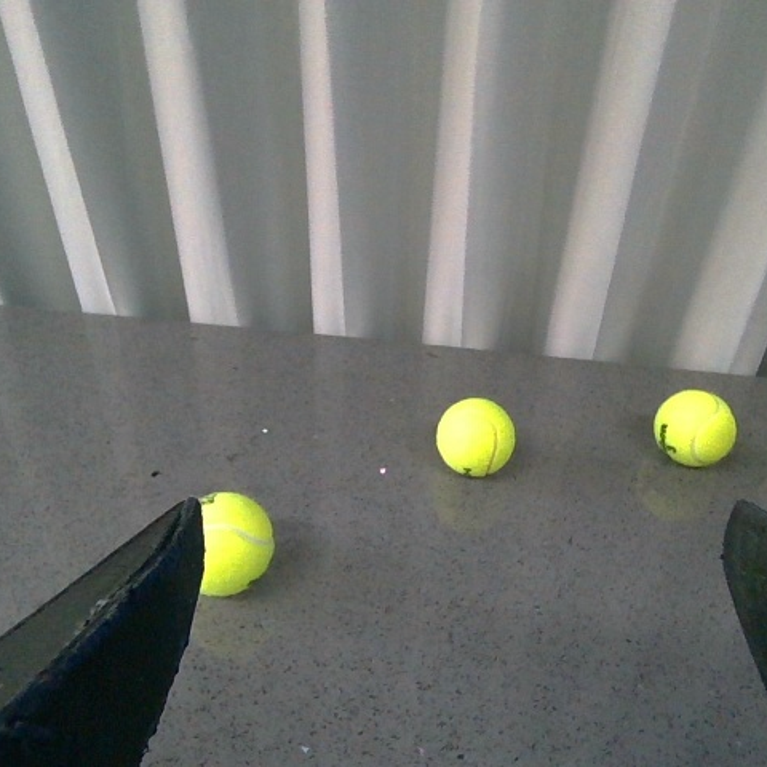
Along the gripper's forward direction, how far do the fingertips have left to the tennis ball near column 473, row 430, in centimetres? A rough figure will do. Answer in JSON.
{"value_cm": 36}
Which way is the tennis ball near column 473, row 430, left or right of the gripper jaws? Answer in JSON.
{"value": "right"}
